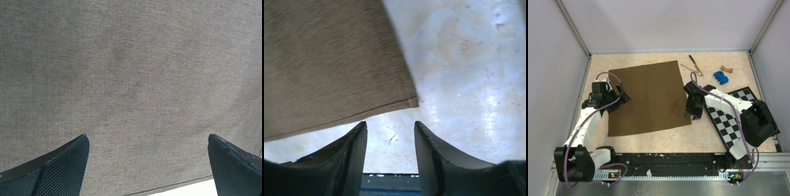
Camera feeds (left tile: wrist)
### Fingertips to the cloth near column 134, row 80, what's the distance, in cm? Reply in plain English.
The gap between the jaw tips and the cloth near column 134, row 80 is about 11.6 centimetres.

